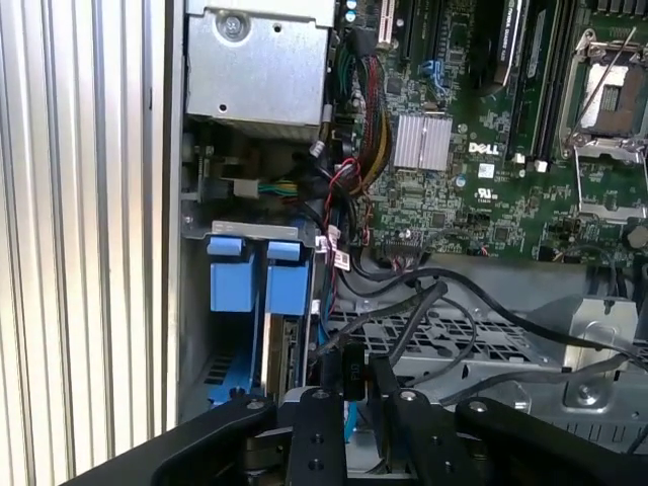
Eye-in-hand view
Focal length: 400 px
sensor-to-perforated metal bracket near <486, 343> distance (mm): 316
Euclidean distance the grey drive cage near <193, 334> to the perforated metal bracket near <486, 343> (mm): 222
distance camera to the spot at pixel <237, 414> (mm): 101
